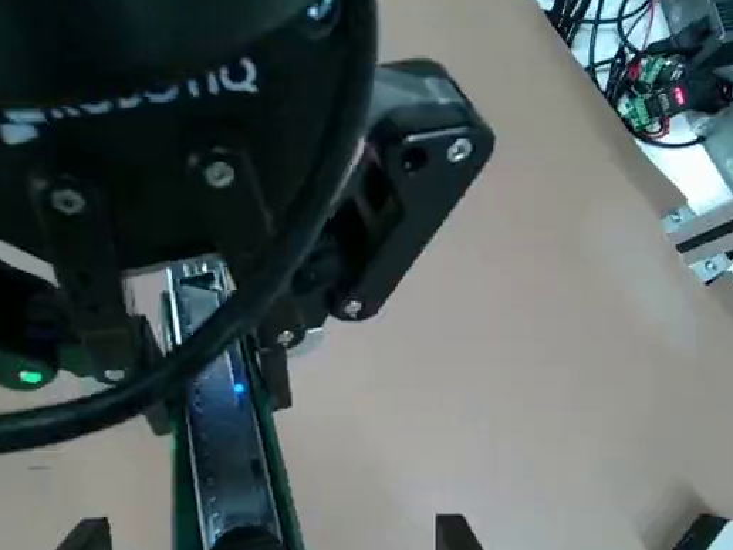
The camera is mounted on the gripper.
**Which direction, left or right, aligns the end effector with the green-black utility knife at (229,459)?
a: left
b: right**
a

